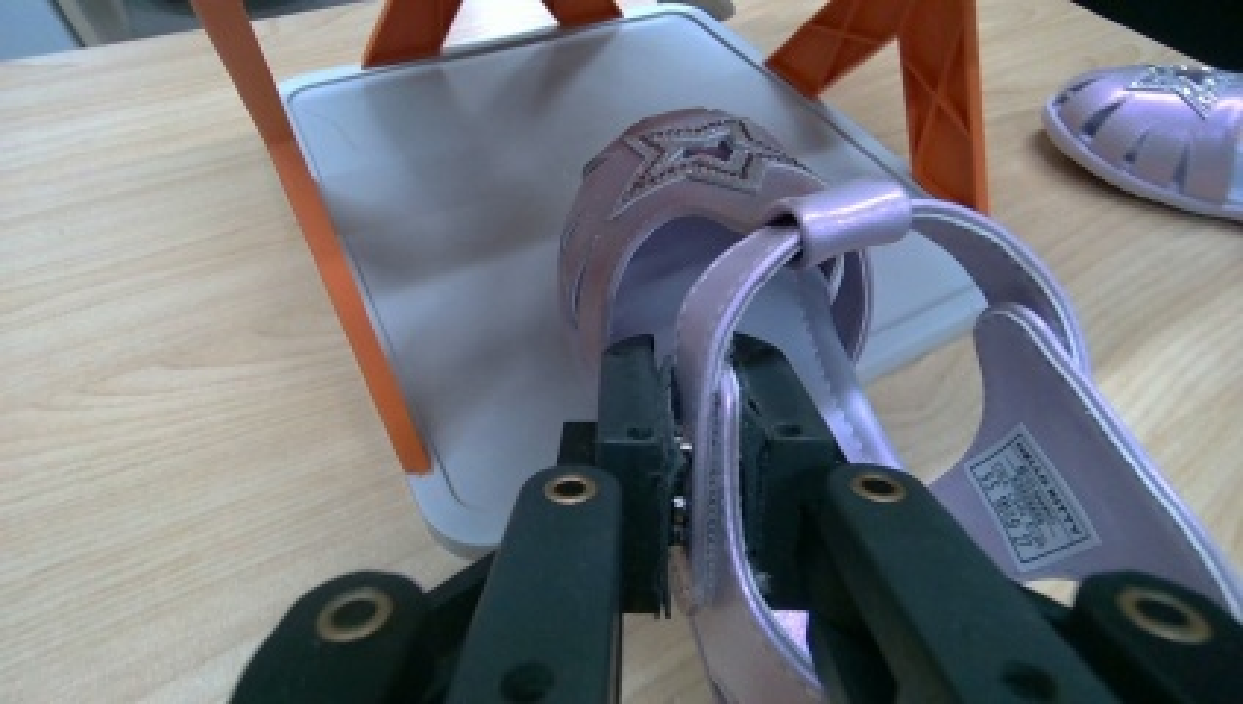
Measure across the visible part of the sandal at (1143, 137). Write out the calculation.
Real size ~ 5.8 cm
Endpoints: (1143, 66), (1143, 195)
Size in the image = 195 - 66 = 129 px
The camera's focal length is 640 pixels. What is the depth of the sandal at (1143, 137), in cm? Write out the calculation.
Distance = focal length * real size / size in the image = 640 * 5.8 / 129 = 28.8 cm
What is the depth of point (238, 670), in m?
0.156
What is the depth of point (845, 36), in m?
0.281
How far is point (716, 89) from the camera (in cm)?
31.7
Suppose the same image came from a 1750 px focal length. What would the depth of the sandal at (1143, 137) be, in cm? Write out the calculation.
Distance = focal length * real size / size in the image = 1750 * 5.8 / 129 = 78.7 cm
